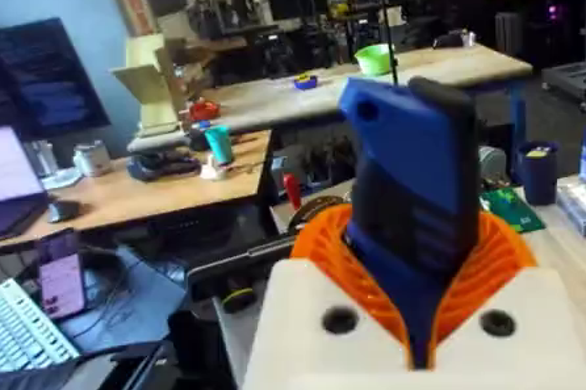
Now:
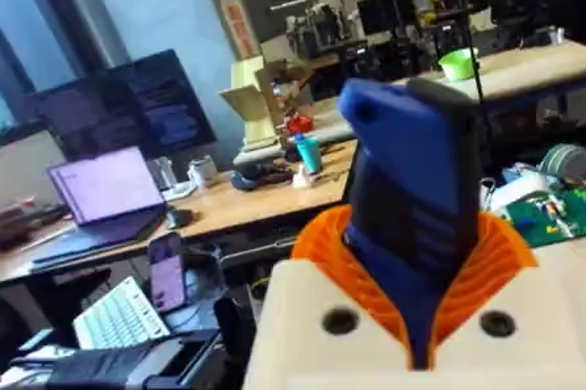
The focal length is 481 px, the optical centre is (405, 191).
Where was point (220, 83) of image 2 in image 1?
[111, 60]
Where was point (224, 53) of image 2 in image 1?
[115, 26]
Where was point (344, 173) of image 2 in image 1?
[258, 166]
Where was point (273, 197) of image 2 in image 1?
[179, 189]
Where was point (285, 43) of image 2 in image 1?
[185, 21]
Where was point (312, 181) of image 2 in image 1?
[222, 173]
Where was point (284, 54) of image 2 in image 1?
[183, 33]
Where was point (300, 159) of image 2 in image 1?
[208, 148]
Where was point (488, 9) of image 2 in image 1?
[399, 6]
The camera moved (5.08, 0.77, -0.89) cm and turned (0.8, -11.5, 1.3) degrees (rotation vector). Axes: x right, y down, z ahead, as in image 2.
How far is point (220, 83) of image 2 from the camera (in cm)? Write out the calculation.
Same point in image 1: (111, 60)
Lens distortion: small
Without the rotation = (111, 60) rotated by (-0.8, 11.5, -1.3) degrees = (229, 84)
Parallax in x = 229 - 220 = 9 px, too small to triangulate
Depth by eye ≈ 280.8 cm
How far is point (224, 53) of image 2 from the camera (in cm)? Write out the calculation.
Same point in image 1: (115, 26)
Lens distortion: small
Without the rotation = (115, 26) rotated by (-0.8, 11.5, -1.3) degrees = (232, 53)
Parallax in x = 232 - 224 = 8 px, too small to triangulate
Depth by eye ≈ 276.9 cm
